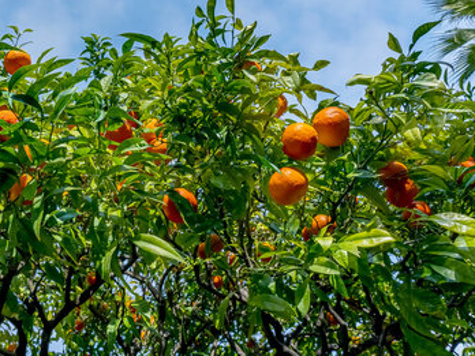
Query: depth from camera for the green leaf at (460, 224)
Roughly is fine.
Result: 1.2 m
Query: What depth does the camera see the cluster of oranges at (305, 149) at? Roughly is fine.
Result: 1.4 m
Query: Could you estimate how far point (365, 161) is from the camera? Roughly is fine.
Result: 1.4 m
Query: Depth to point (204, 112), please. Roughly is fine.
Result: 1.4 m
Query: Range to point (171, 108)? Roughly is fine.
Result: 1.5 m
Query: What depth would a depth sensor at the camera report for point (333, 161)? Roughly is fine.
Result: 1.5 m
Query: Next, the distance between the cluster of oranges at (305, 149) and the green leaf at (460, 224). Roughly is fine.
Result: 0.3 m
